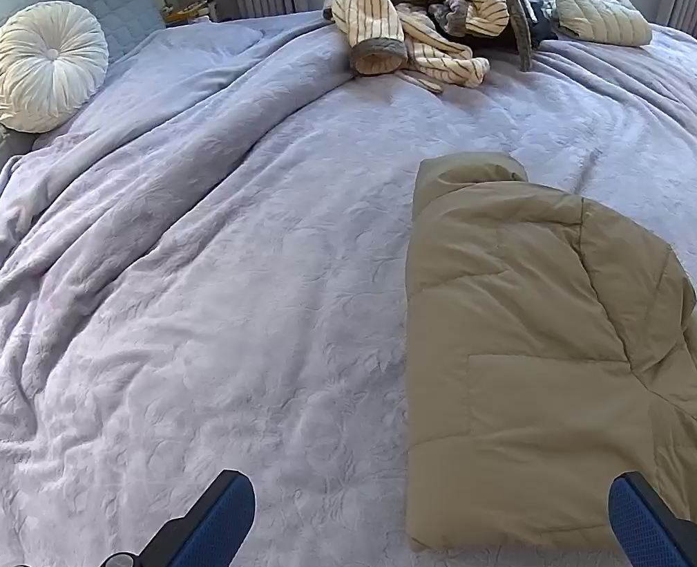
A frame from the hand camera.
The distance from the lavender bed at (x=220, y=294) to the folded cream quilted garment at (x=599, y=14) is 1.252 m.
The image puts the folded cream quilted garment at (x=599, y=14) at a depth of 0.917 m.
In the real scene, point (x=198, y=241) and point (x=644, y=69) are separated by 1.163 m, point to point.
Looking at point (x=389, y=551) and the lavender bed at (x=220, y=294), the one further back is the lavender bed at (x=220, y=294).
The distance of point (x=265, y=193) from point (x=389, y=551) is about 0.564 m.
Along the camera's viewing axis, point (x=265, y=193) is 0.700 m out.
